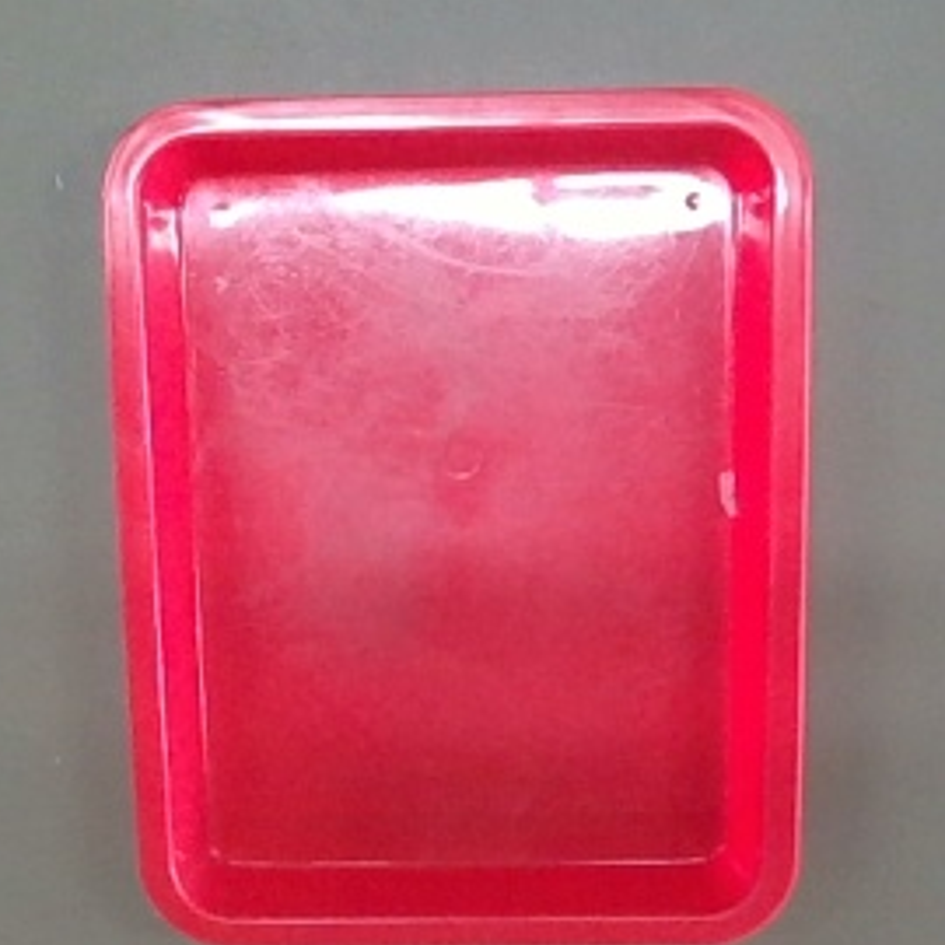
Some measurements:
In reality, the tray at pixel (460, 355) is 10 inches wide.
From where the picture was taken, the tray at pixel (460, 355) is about 21 inches away.
